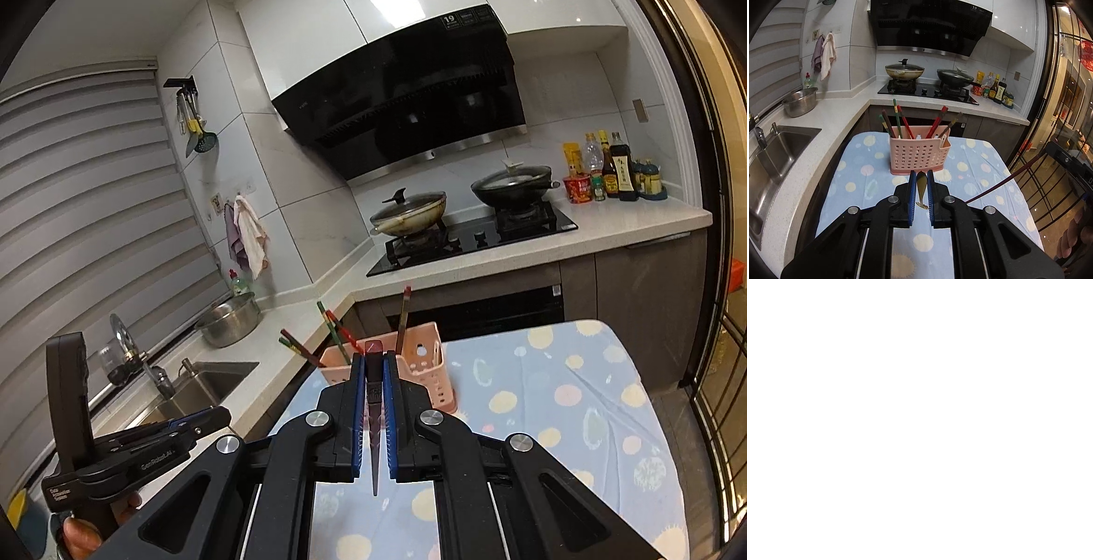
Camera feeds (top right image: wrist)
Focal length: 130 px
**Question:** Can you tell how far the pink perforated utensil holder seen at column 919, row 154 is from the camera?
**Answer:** Its depth is about 377 millimetres.

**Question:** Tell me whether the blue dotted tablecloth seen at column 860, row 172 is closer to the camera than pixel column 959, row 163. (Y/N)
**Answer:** Y

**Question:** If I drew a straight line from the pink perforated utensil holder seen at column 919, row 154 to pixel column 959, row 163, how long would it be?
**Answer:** I'd say 195 millimetres.

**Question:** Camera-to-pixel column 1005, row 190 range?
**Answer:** Depth: 392 millimetres.

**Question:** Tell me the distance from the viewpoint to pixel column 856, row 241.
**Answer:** It's 45 millimetres away.

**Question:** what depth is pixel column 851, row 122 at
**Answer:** About 548 millimetres.

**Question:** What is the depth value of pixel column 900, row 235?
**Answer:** 257 millimetres, roughly.

